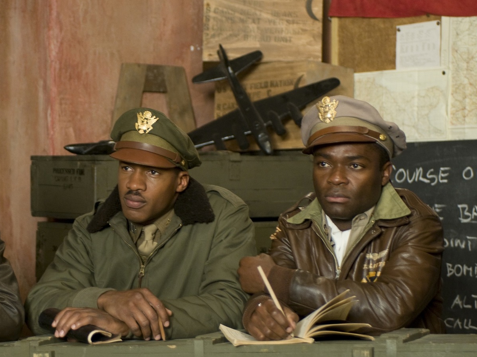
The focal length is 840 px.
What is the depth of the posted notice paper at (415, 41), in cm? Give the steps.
Opposite edges: (418, 22), (418, 68)
True span ≈ 27.9 cm
Span in the image = 68 − 22 = 46 px
Distance from the camera = focal length × true span / span in the image = 840 × 27.9 / 46 = 509.5 cm
